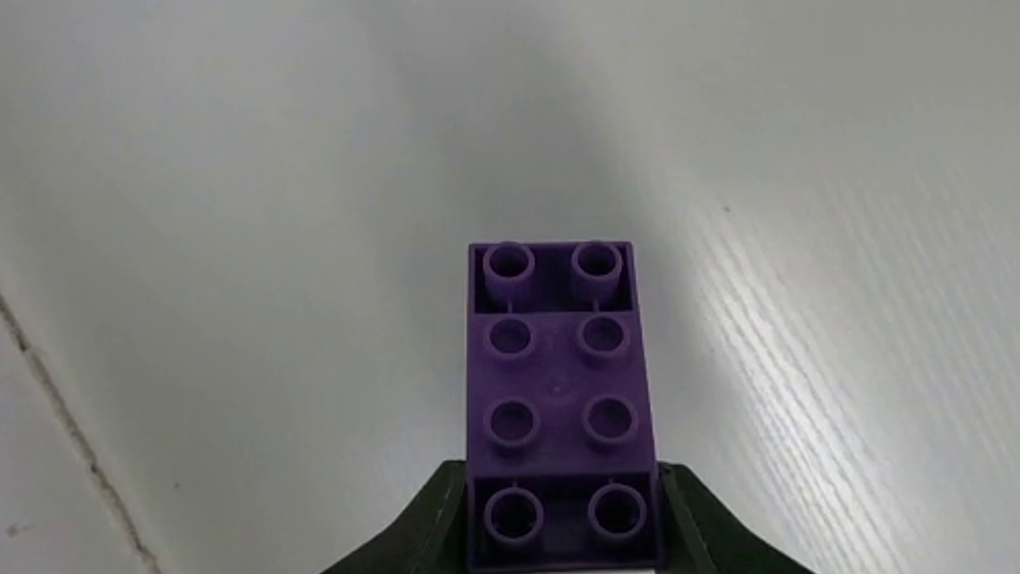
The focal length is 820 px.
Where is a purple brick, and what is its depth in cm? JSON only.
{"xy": [560, 440], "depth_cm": 13.7}
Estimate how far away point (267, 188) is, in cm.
31.1
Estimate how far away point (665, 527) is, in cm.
12.8
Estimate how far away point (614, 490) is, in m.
0.13
